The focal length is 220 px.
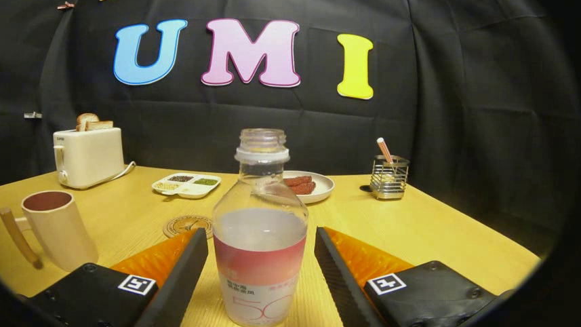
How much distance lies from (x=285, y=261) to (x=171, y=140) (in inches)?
28.26

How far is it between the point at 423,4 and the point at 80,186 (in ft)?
5.014

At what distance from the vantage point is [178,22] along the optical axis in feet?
1.958

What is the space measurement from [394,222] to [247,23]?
32.81 inches

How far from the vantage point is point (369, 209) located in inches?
17.27

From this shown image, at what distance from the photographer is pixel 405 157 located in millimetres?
840

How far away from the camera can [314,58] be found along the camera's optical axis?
2.320 feet

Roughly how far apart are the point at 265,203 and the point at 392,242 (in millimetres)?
279

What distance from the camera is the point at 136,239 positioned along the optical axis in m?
0.249

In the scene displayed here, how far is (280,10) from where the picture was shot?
65.0cm

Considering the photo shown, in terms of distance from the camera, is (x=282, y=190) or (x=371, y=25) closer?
(x=282, y=190)

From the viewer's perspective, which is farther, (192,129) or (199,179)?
(192,129)

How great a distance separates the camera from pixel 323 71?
0.721 metres

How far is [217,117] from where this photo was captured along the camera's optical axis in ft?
2.295

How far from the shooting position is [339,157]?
0.790 m

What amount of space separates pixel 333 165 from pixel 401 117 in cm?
36.1

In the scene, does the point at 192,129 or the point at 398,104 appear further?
the point at 398,104

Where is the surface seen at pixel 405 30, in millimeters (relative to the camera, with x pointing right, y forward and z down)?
(553, 735, -658)

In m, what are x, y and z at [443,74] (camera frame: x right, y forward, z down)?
(0.646, 0.680, -0.386)

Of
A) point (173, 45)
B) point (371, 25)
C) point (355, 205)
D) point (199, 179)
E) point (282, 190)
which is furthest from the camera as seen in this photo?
point (371, 25)

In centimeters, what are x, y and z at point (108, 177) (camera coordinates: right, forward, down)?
(-50.5, 47.1, 6.3)

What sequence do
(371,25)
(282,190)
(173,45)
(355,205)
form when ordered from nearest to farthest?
1. (282,190)
2. (355,205)
3. (173,45)
4. (371,25)

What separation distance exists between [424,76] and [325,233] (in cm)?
95.6
